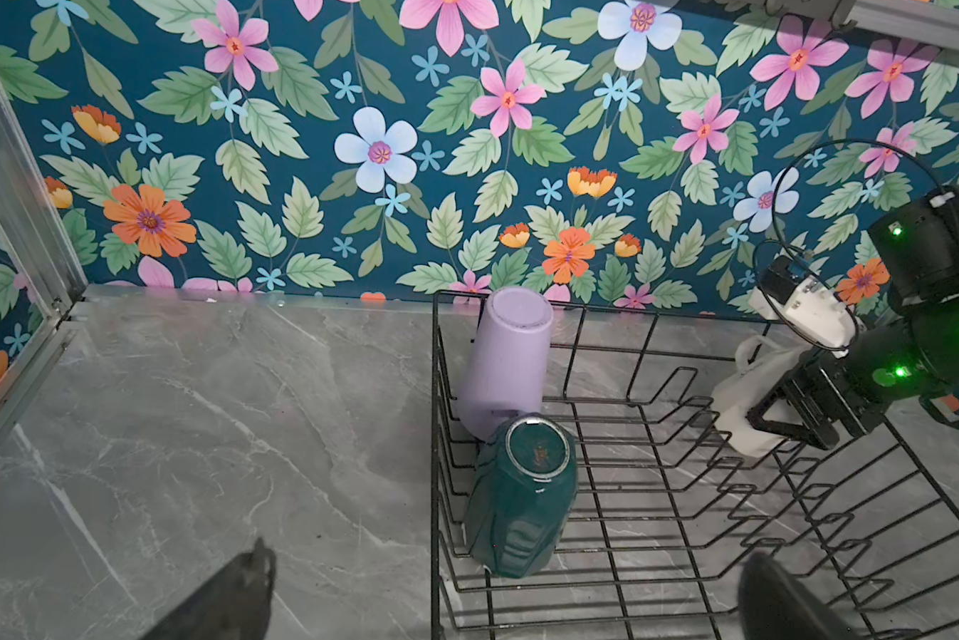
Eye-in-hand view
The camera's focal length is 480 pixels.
### The teal mug at pixel (519,504) - right of the hand or not?
Options: No | Yes
Yes

### What is the projected distance from the fingertips to the lilac tumbler at pixel (508,349) along the approach direction?
Options: 620 mm | 287 mm
287 mm

